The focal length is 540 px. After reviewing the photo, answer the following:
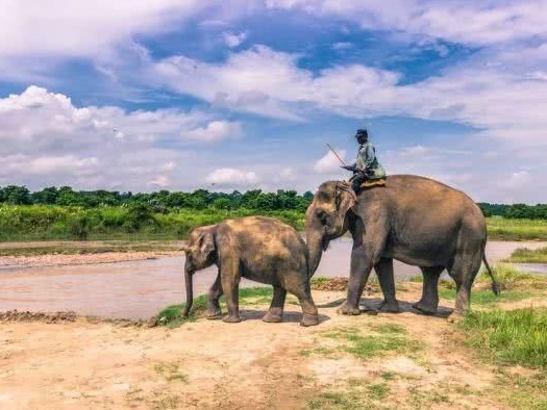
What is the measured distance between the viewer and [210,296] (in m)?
8.85

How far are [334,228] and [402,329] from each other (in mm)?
1972

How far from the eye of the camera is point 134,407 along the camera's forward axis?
535 cm

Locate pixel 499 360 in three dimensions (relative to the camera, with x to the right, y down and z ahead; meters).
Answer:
(2.85, 1.96, 6.77)

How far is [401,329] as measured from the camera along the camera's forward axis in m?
8.14

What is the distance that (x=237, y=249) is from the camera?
27.5 ft

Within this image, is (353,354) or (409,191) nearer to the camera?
(353,354)

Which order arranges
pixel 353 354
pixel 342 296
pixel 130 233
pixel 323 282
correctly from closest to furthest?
1. pixel 353 354
2. pixel 342 296
3. pixel 323 282
4. pixel 130 233

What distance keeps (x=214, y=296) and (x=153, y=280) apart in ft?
29.8

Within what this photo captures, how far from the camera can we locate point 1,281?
16.8 meters

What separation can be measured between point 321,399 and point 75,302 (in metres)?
9.39

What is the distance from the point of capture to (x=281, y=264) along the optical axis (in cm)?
830

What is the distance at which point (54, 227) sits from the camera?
34.9 metres

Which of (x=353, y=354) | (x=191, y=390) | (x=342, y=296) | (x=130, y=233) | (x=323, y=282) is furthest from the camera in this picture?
(x=130, y=233)

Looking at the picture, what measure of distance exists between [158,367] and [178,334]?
5.03 feet

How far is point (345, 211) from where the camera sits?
29.6ft

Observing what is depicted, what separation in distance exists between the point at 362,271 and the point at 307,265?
3.15ft

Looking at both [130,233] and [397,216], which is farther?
[130,233]

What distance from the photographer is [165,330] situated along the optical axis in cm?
828

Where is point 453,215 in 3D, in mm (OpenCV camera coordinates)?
(2941, 179, 8776)

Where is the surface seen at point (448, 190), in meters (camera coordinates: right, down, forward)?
(2.97, -0.24, 9.11)

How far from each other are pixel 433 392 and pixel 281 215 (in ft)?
149

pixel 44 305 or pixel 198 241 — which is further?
pixel 44 305
